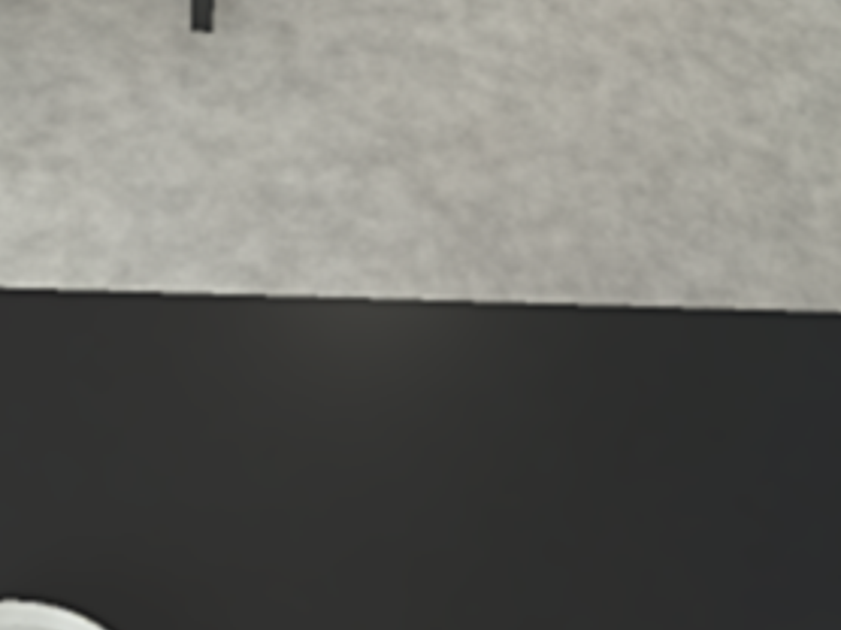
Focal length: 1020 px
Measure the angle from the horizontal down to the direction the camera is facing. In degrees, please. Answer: ~53°
